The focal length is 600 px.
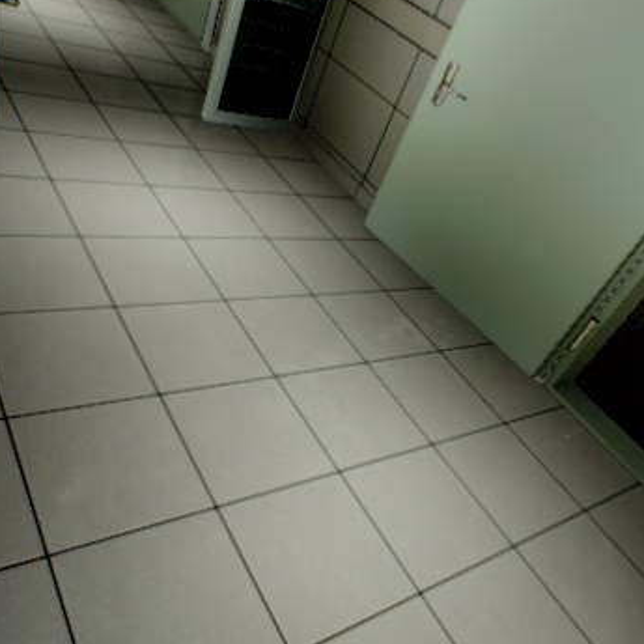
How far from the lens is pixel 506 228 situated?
3.11 metres

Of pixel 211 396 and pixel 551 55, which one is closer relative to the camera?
pixel 211 396

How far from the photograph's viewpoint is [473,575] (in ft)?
6.54

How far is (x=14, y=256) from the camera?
2.45 m

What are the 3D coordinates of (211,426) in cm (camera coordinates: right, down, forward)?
(-39, 38, 210)

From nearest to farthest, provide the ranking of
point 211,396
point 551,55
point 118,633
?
point 118,633
point 211,396
point 551,55

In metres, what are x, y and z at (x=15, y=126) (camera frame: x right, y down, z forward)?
(-1.65, -1.04, 3.29)

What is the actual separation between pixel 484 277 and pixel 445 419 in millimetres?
964

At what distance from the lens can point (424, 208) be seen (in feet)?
11.4

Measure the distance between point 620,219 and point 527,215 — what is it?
17.7 inches

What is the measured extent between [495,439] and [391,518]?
799 mm

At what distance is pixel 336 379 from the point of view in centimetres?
257

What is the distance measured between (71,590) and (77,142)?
8.65 ft

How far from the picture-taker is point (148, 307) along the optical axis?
8.20 ft

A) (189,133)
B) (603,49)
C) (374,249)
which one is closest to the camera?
(603,49)

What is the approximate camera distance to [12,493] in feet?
5.40

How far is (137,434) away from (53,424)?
259mm

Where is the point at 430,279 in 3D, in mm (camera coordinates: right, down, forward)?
(632, -238, 3507)

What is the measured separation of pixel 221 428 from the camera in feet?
6.94

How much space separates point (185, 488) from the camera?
1.86 metres

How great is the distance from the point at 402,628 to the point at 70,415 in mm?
1243

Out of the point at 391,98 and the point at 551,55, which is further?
the point at 391,98

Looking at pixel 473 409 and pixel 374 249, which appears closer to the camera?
pixel 473 409
